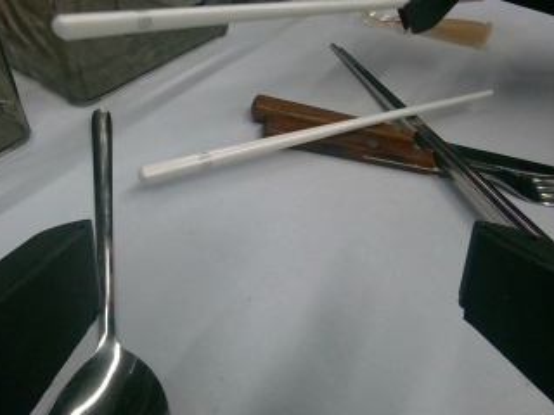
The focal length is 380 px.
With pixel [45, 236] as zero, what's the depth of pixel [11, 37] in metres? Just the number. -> 0.127
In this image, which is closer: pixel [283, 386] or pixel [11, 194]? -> pixel [283, 386]
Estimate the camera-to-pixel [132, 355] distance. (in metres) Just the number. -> 0.124
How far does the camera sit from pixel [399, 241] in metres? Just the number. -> 0.185
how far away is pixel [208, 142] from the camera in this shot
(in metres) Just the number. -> 0.207
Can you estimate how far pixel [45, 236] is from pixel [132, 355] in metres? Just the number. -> 0.071
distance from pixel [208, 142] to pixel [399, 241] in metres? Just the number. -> 0.112
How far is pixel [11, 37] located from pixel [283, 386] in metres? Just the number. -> 0.227
